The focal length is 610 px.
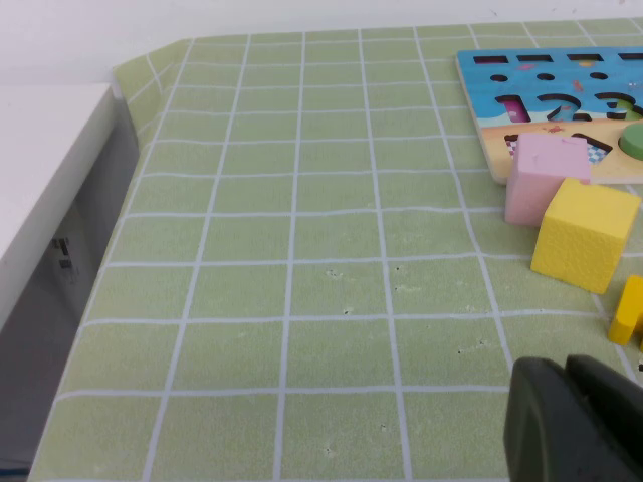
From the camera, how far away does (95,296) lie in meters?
0.298

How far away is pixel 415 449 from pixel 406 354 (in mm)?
46

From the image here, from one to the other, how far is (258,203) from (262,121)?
0.340ft

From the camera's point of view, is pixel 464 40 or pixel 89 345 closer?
pixel 89 345

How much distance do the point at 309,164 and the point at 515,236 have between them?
0.447 feet

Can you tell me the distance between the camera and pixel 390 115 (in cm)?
43.7

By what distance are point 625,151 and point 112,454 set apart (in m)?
0.333

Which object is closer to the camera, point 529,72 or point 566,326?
point 566,326

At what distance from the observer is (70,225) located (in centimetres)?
58.8

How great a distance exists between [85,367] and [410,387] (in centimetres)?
13.8

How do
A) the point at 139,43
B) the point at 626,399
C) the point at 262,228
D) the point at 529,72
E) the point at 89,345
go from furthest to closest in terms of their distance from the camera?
1. the point at 139,43
2. the point at 529,72
3. the point at 262,228
4. the point at 89,345
5. the point at 626,399

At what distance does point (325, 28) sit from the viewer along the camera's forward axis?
57.4 cm

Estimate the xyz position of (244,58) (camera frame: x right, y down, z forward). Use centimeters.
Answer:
(-6.8, -16.2, 52.7)

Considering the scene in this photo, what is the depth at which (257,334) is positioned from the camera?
275 millimetres

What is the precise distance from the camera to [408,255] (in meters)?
0.315

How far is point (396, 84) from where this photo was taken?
1.564 ft

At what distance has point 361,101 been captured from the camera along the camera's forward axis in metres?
0.455

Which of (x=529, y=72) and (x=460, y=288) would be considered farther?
(x=529, y=72)

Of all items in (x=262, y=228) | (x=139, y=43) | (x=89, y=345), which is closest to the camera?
(x=89, y=345)

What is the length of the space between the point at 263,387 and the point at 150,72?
419mm

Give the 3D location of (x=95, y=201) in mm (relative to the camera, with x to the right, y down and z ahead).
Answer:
(-227, -46, 612)

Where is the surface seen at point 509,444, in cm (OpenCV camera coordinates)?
(3.5, 3.7, 11.6)

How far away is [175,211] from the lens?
0.353 m
